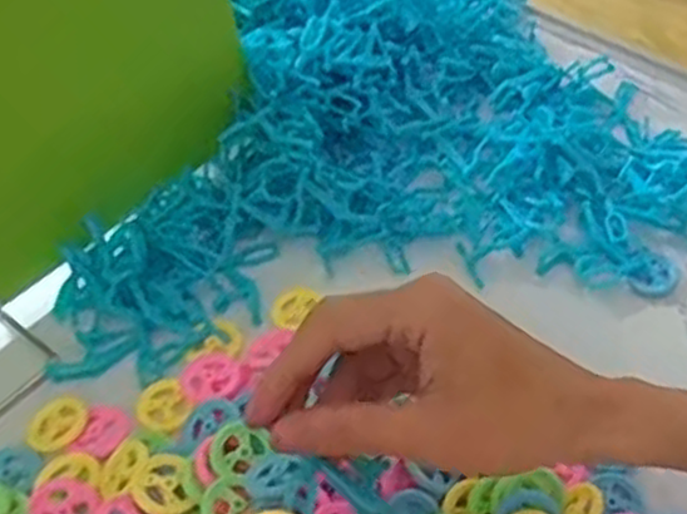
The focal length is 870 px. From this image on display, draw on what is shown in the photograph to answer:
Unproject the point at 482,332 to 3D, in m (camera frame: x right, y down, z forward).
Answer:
(0.050, 0.027, 0.307)

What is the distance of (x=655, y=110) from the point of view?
56.1 centimetres

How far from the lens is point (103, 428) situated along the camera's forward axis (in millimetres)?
452

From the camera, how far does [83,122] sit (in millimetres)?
522

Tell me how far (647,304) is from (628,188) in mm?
73

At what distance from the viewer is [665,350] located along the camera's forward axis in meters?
0.44

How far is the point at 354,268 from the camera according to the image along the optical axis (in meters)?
0.50

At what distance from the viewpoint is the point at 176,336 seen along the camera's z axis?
476 mm

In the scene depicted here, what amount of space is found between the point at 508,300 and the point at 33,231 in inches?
10.37

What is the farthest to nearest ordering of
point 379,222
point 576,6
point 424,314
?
1. point 576,6
2. point 379,222
3. point 424,314

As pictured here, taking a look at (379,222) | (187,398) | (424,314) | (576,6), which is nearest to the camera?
(424,314)

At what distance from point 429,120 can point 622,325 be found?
0.18 meters

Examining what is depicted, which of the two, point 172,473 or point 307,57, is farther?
point 307,57

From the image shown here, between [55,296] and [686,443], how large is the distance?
0.34m

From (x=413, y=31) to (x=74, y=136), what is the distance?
21.4cm

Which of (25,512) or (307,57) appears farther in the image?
(307,57)

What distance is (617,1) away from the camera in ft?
4.79

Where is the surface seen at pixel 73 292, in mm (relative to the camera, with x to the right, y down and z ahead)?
(-142, 20, 502)

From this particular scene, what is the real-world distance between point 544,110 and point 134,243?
254mm

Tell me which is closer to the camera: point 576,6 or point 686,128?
point 686,128

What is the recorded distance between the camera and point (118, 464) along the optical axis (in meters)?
0.42

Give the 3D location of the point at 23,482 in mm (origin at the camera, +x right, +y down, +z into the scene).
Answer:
(-147, 107, 436)

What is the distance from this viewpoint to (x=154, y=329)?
1.581ft
